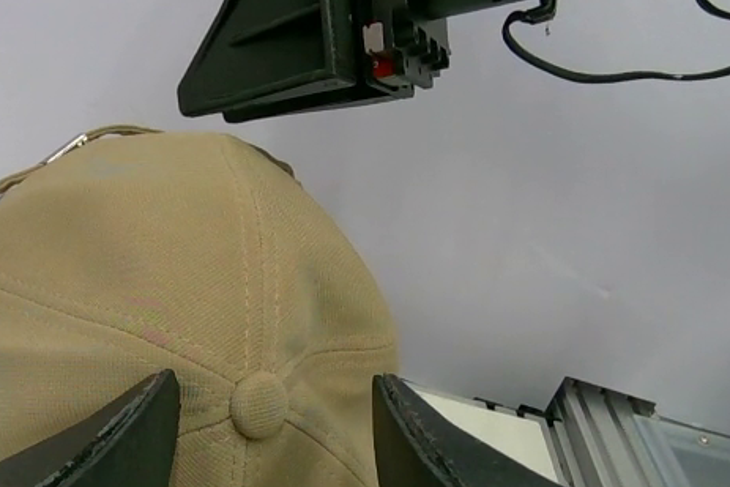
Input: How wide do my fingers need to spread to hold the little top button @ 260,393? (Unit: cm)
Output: Roughly 1.6 centimeters
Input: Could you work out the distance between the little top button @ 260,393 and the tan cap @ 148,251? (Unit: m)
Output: Roughly 0.048 meters
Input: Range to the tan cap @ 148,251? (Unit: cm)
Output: Roughly 16.5 centimeters
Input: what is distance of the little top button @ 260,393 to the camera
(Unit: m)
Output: Roughly 0.161 meters
